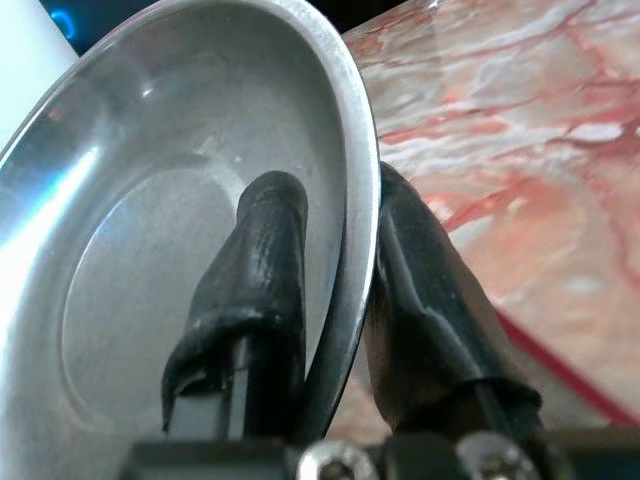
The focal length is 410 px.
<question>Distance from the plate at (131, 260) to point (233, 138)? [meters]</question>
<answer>0.062</answer>
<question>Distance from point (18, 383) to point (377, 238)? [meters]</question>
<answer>0.157</answer>
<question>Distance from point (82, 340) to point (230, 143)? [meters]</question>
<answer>0.094</answer>
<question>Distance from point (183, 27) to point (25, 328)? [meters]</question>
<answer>0.134</answer>
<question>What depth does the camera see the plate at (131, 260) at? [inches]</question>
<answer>6.2</answer>
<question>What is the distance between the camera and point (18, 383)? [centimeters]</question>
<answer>15.1</answer>
